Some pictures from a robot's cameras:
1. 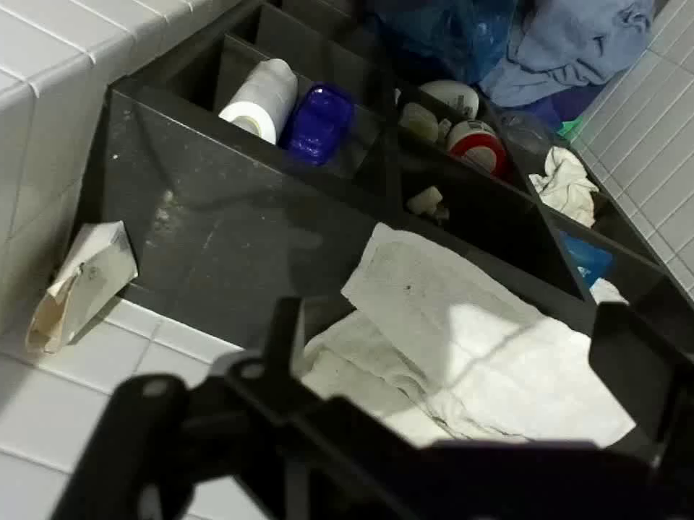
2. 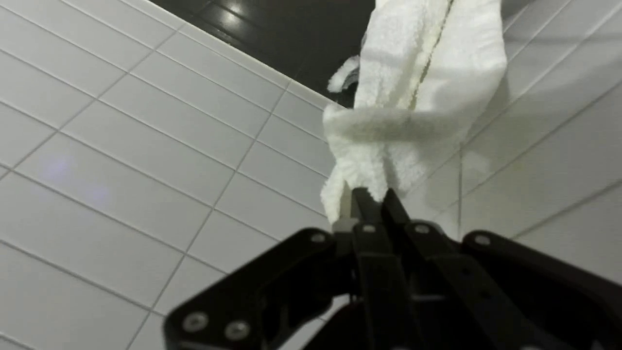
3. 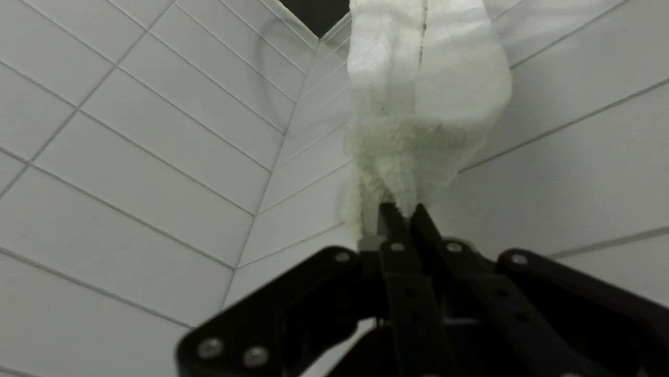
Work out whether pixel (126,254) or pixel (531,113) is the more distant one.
pixel (126,254)
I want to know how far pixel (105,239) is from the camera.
about 35.6 centimetres
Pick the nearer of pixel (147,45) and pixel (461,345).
pixel (461,345)
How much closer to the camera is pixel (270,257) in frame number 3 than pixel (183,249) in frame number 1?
12.2 centimetres
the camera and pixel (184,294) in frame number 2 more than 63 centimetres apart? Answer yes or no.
no
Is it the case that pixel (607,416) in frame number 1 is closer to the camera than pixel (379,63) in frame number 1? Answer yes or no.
yes
